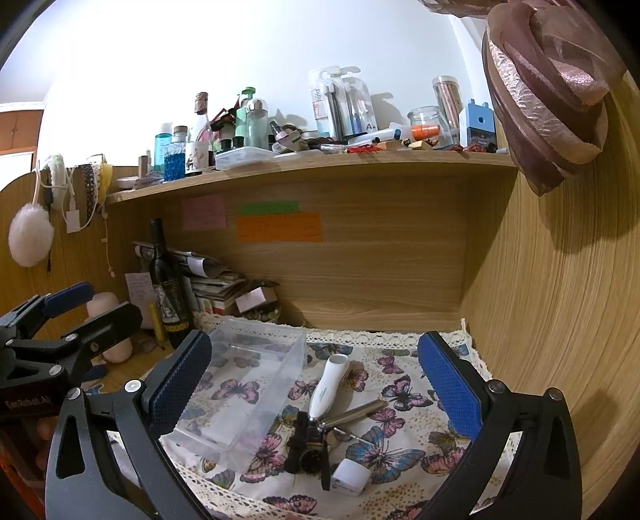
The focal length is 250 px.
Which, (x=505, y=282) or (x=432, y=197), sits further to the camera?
(x=432, y=197)

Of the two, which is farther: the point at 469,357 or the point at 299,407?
the point at 469,357

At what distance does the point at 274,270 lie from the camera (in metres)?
0.581

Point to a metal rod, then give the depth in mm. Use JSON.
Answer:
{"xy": [356, 412], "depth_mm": 295}

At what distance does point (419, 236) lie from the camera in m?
0.478

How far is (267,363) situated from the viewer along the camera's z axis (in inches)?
17.23

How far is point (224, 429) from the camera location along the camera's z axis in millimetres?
274

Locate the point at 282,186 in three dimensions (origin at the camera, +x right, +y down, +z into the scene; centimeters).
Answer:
(-6.7, -17.3, 52.1)

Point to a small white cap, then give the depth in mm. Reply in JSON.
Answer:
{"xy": [352, 474], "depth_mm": 187}

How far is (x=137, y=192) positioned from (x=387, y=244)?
519 millimetres

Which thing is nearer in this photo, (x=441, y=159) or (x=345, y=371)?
(x=441, y=159)

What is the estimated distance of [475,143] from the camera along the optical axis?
27.0cm

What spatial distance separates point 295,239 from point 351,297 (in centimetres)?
18.0

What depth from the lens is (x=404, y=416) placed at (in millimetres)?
288

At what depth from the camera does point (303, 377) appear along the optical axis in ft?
1.304

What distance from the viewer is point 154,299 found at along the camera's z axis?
0.510 m

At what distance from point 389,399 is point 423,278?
27.5 centimetres

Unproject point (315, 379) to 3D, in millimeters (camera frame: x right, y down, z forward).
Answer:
(4, 194, 388)

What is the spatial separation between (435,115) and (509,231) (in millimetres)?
218

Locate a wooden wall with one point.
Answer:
(560, 300)
